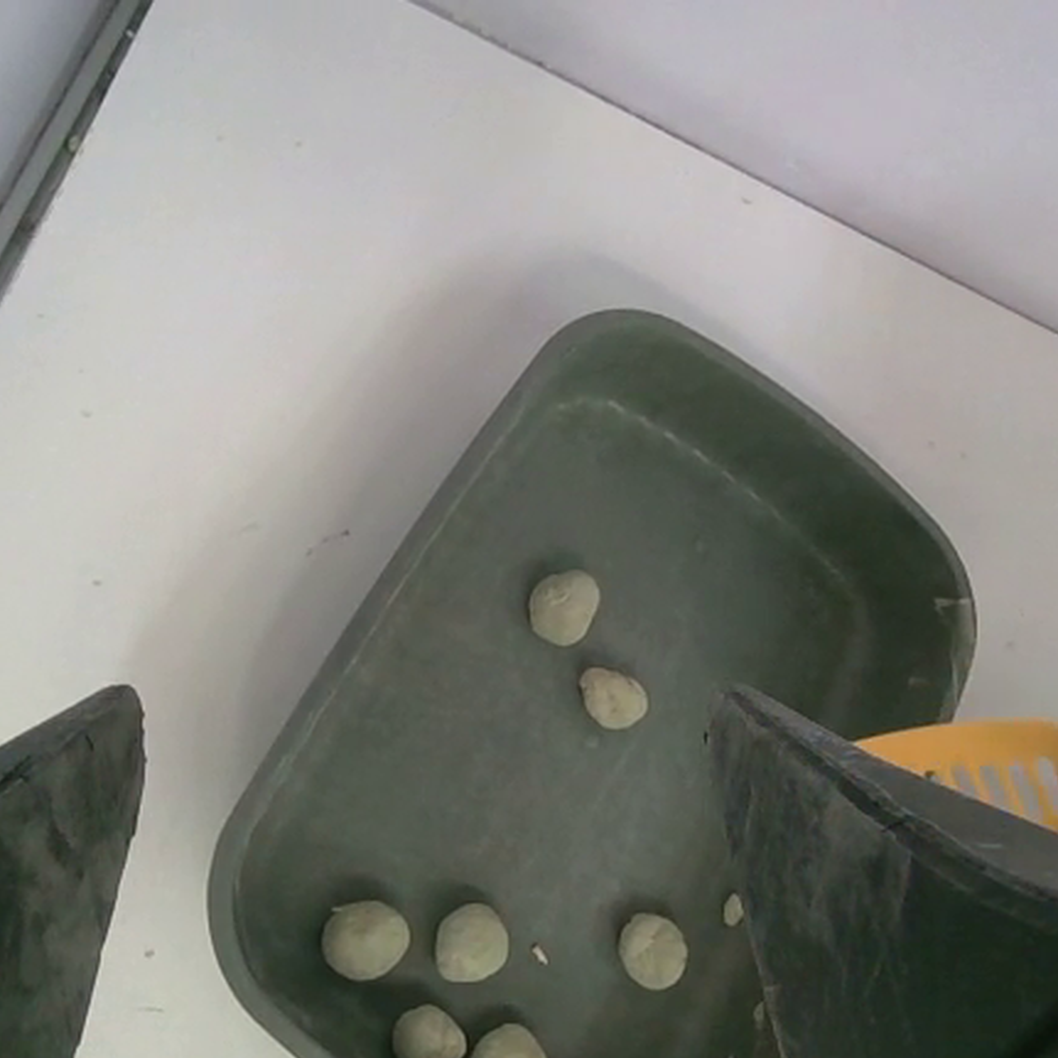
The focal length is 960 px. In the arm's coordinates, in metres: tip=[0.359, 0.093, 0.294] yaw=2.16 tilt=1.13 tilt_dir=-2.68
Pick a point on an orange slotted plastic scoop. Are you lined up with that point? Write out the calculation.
Orange slotted plastic scoop: pixel (1027, 767)
Where the gripper would land if lowered straight down: (275, 776)
Gap right in the picture ≈ 0.220 m
Gap up in the picture ≈ -0.002 m
Picture right, in the arm's axes = (cos(yaw), sin(yaw)) = (cos(2.16), sin(2.16)) = (-0.556, 0.831)
Picture up, in the arm's axes = (-sin(yaw), cos(yaw)) = (-0.831, -0.556)
Move = gap right * picture right + gap up * picture up = 0.220 * (-0.556, 0.831) + (-0.002) * (-0.831, -0.556) = (-0.121, 0.184) m
Target = tip + move = (0.359, 0.093) + (-0.121, 0.184) = (0.238, 0.277) m
Distance to move = sqrt((-0.121)^2 + 0.184^2) = 0.220 m
Lined up (within 0.02 m)? 0.220 >= 0.02, so no
